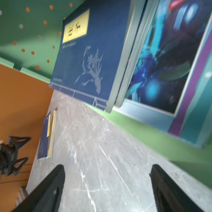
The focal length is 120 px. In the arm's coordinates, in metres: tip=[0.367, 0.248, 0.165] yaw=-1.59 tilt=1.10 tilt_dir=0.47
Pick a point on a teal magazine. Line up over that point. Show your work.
Teal magazine: pixel (170, 64)
Where the gripper would land: (168, 165)
Gap right in the image ≈ 0.061 m
Gap up in the image ≈ 0.078 m
Image right, in the arm's axes = (cos(yaw), sin(yaw)) = (cos(-1.59), sin(-1.59)) = (-0.019, -1.000)
Image up, in the arm's axes = (-sin(yaw), cos(yaw)) = (1.000, -0.019)
Move = gap right * image right + gap up * image up = 0.061 * (-0.019, -1.000) + 0.078 * (1.000, -0.019) = (0.077, -0.062) m
Goal = tip + move = (0.367, 0.248) + (0.077, -0.062) = (0.444, 0.186) m
Distance to move = sqrt(0.077^2 + (-0.062)^2) = 0.099 m
Already lined up (within 0.02 m)? 0.099 >= 0.02, so no
